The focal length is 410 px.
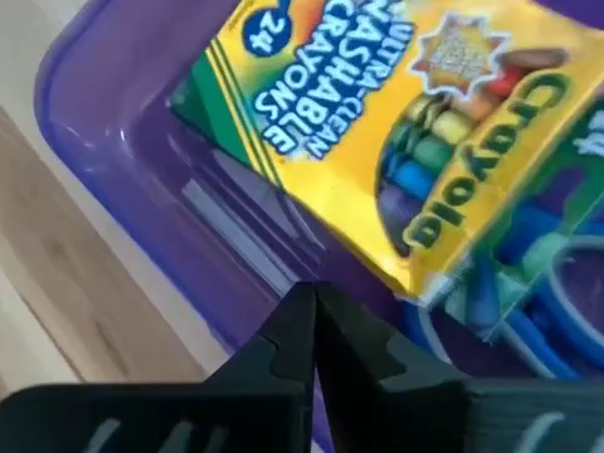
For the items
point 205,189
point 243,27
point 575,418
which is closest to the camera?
point 575,418

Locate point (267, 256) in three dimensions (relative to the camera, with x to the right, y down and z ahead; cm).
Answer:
(-1.3, 1.1, 14.7)

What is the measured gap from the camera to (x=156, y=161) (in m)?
0.157

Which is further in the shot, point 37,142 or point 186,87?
point 37,142

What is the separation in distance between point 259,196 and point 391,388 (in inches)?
3.98

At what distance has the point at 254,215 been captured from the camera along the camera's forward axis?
0.148m

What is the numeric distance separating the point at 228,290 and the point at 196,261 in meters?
0.016

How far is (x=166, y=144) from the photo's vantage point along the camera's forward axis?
0.513 ft

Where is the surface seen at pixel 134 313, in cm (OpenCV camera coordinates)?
(-6.5, 3.4, 15.4)

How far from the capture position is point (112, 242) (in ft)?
0.518

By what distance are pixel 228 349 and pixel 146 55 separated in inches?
4.75

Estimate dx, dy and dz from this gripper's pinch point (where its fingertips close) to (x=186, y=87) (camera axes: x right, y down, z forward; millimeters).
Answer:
(-37, -58, 4)

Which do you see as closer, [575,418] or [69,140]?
[575,418]

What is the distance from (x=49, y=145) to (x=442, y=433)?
182mm

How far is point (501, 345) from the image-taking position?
0.446 ft

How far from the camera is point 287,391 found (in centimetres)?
3.5

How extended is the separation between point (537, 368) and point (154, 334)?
0.133 meters

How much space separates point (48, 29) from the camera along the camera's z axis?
6.70 inches

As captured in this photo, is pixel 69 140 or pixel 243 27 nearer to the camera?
pixel 243 27

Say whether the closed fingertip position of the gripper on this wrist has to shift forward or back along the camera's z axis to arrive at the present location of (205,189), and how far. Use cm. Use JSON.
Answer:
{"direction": "forward", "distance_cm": 4.3}

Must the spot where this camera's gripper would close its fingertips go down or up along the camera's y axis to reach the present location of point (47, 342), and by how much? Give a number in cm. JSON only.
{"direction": "down", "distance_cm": 2.9}

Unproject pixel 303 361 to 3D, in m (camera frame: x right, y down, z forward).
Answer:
(0.000, 0.021, 0.064)

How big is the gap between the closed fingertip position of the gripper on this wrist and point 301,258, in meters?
0.036

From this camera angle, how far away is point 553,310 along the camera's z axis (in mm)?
133

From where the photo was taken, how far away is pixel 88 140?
6.40 inches

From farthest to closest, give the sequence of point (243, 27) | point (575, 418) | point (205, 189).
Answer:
1. point (205, 189)
2. point (243, 27)
3. point (575, 418)

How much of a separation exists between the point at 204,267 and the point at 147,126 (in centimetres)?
6.1
